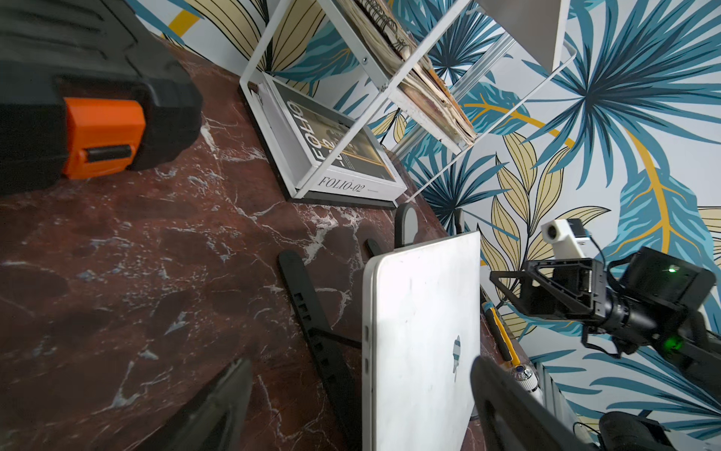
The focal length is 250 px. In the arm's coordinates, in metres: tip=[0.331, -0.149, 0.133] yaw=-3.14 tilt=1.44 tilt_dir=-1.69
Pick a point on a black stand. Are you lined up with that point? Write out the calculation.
Black stand: pixel (311, 323)
Where the gripper would land if lowered straight down: (221, 444)
Error right in the image ≈ 0.043 m
Error up in the image ≈ 0.090 m
Image right, in the arm's axes = (cos(yaw), sin(yaw)) = (cos(-3.14), sin(-3.14)) = (-1.000, -0.002)
Image up, in the arm's axes = (-sin(yaw), cos(yaw)) = (0.002, -1.000)
Move = error right × image right + error up × image up = 0.043 × (-1.000, -0.002) + 0.090 × (0.002, -1.000) = (-0.043, -0.090) m
New position = tip + move = (0.331, -0.149) + (-0.043, -0.090) = (0.288, -0.239) m
Distance to move = √((-0.043)² + (-0.090)²) = 0.100 m
Lined up (within 0.02 m)? 0.100 ≥ 0.02, so no
